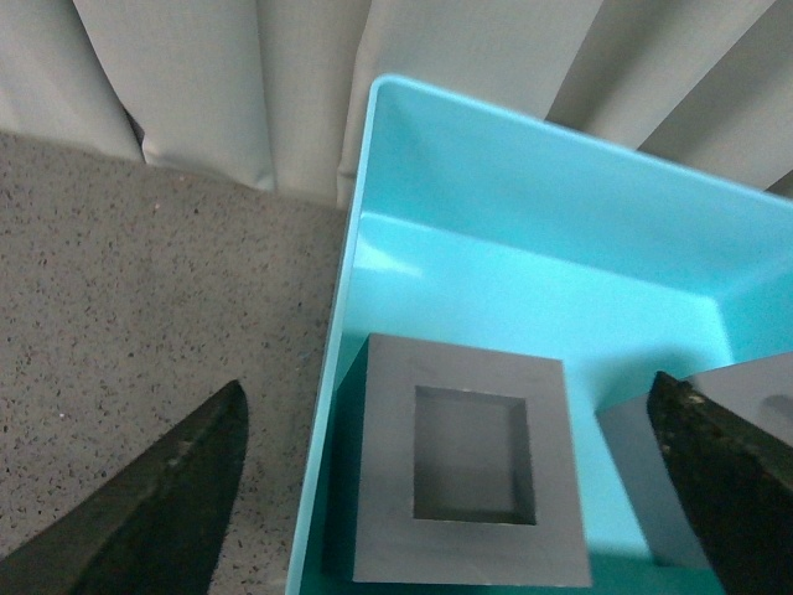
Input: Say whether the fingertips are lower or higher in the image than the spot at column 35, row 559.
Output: Higher
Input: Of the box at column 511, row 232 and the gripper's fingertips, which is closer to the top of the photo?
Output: The box at column 511, row 232
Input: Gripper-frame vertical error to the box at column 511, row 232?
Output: 6.0cm down
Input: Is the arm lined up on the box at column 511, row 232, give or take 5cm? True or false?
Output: False
